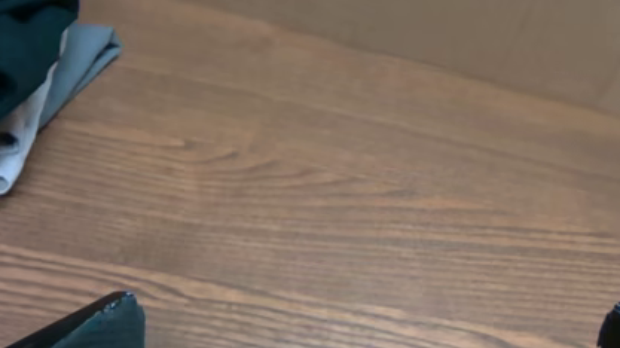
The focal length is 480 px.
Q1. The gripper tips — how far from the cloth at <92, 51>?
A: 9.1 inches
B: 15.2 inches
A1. B

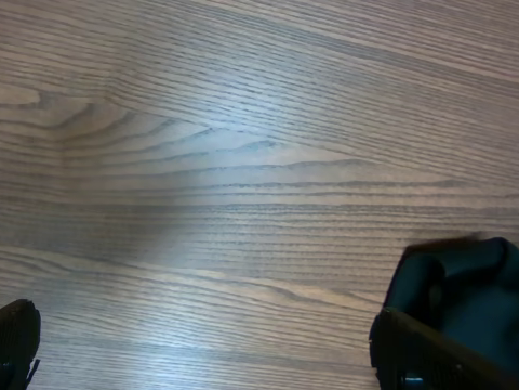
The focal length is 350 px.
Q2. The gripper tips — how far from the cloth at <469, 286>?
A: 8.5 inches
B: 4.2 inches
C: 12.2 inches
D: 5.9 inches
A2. C

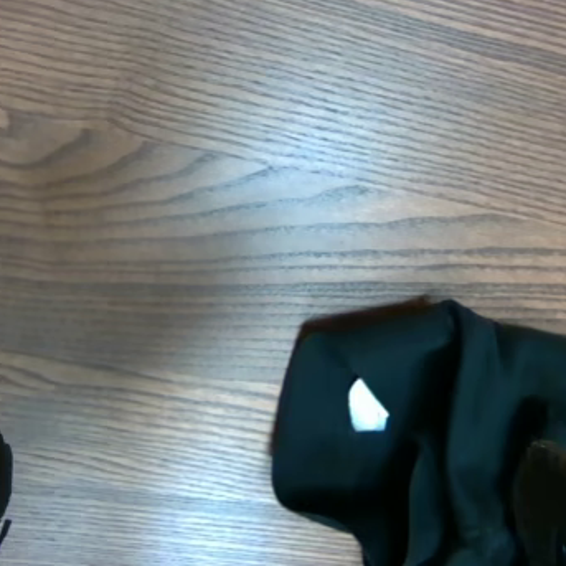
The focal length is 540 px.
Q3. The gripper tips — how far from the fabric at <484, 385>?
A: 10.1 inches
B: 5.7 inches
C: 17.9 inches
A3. A

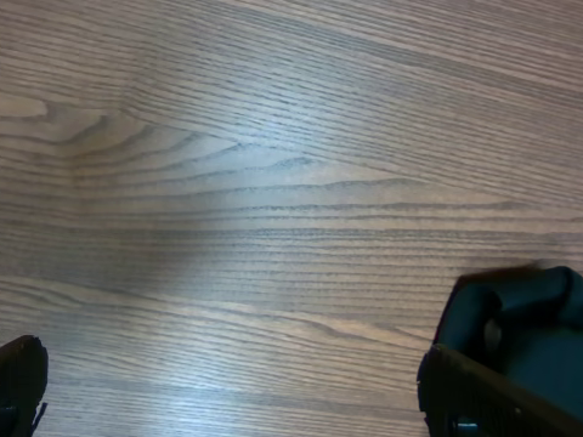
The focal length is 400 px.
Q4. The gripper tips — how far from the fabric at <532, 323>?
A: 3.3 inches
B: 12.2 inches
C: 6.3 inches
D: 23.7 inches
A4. B

